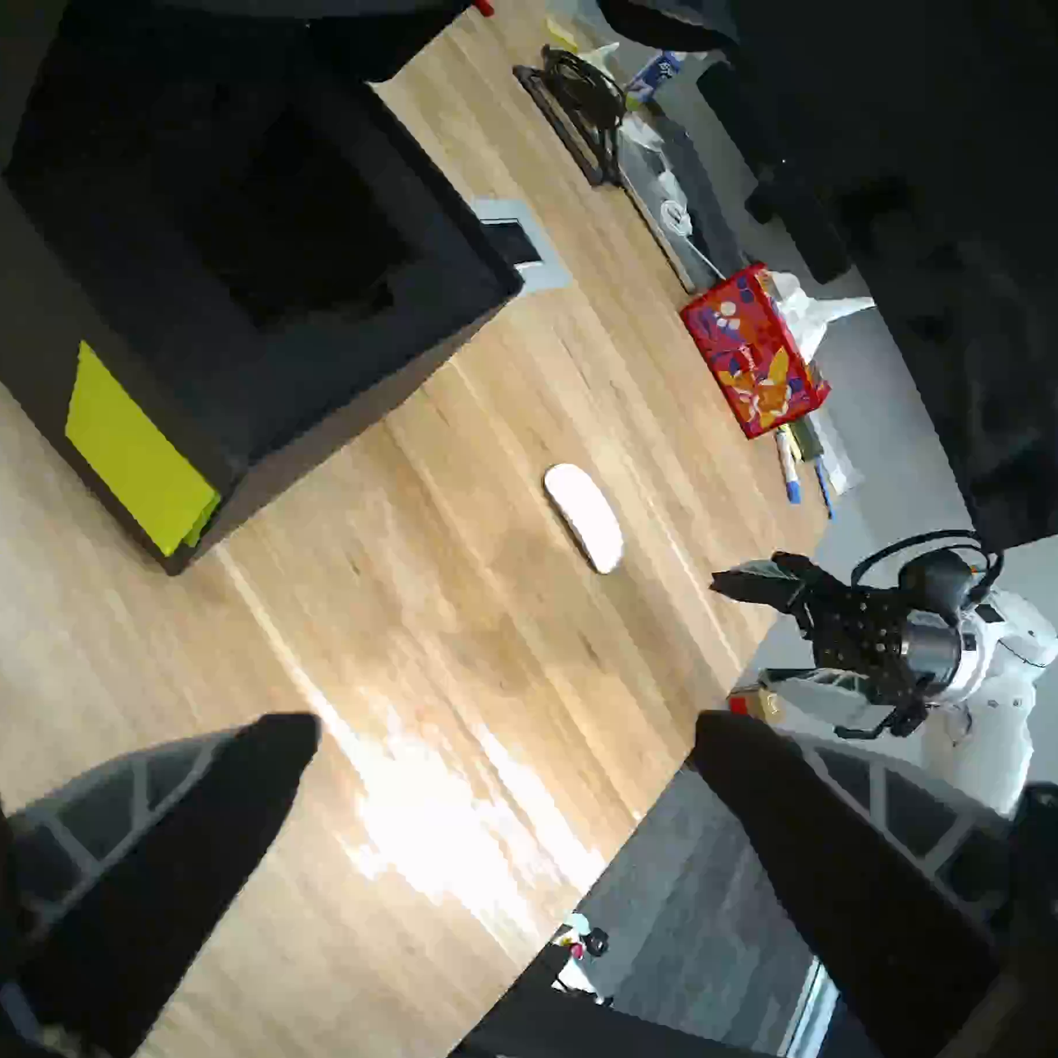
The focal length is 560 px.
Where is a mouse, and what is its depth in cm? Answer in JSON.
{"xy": [581, 518], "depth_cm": 52.6}
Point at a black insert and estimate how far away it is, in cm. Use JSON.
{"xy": [309, 225], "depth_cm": 25.0}
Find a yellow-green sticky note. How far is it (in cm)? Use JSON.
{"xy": [136, 456], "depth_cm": 21.5}
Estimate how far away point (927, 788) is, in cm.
6.8
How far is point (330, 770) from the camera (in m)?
0.334
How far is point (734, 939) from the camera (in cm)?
167.2
